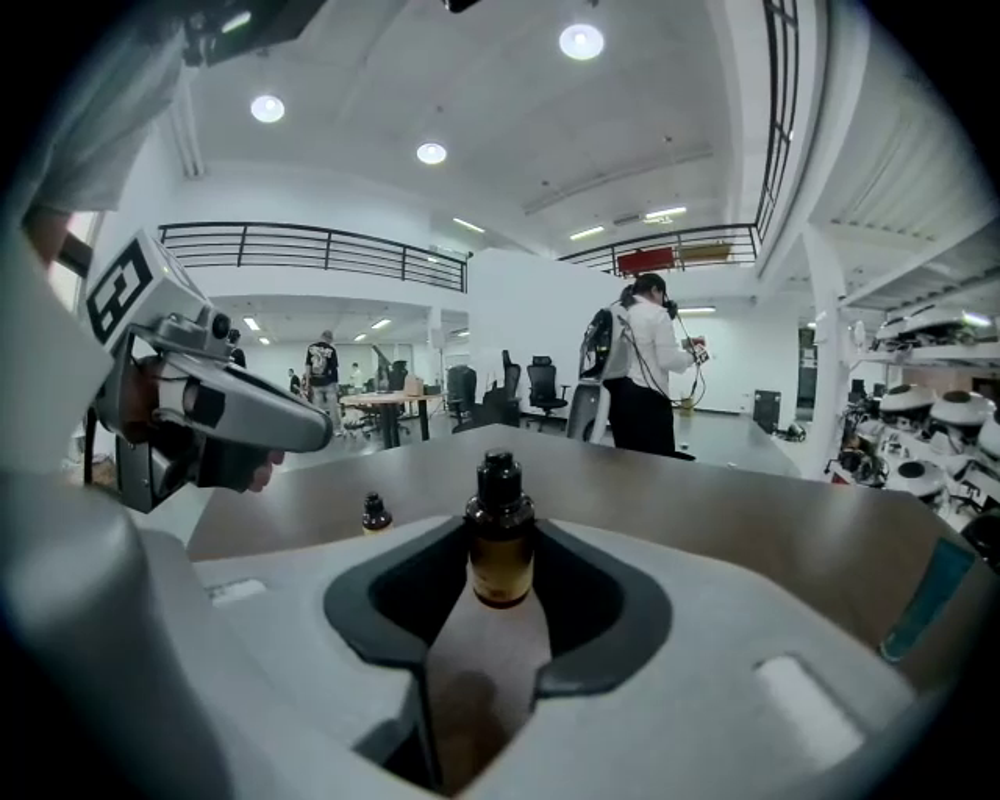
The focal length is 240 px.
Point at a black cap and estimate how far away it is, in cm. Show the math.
Position in the image: (497, 475)
Endpoints: (499, 450), (499, 510)
Size in the image = 510 - 450 = 60 px
Real size ≈ 2.5 cm
Depth = focal length * real size / size in the image = 240 * 2.5 / 60 = 10.0 cm
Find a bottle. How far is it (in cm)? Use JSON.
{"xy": [502, 513], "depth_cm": 9.4}
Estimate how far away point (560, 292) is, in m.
3.516
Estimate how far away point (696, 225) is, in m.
4.655
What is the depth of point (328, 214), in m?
2.991
